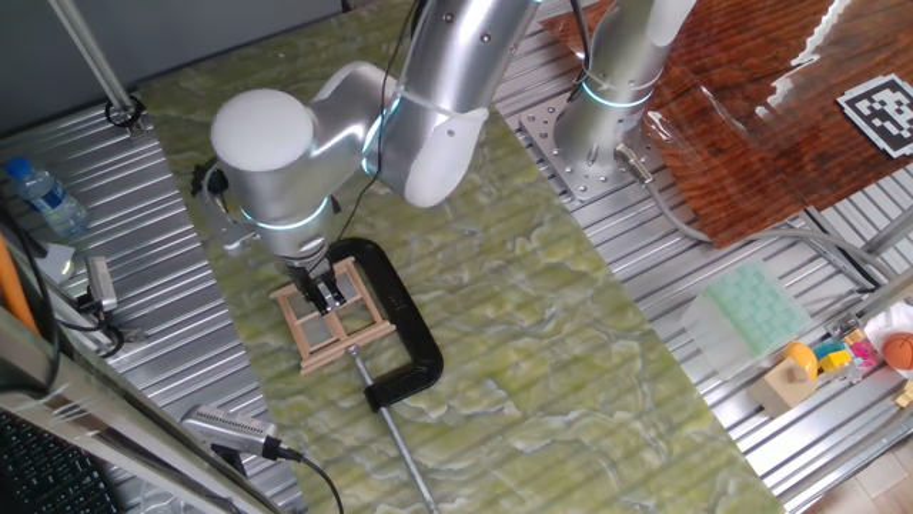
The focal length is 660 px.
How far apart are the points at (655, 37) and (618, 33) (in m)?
0.06
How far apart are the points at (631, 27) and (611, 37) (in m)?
0.04
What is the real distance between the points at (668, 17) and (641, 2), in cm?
4.4
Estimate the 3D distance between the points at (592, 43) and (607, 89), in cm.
7.5
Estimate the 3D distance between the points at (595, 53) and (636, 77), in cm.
7.5
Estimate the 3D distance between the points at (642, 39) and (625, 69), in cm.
6.3
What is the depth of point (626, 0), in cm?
91.9
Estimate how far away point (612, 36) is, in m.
0.99
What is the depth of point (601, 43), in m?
1.01
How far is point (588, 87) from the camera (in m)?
1.09
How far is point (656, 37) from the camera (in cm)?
95.3
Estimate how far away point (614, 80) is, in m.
1.04
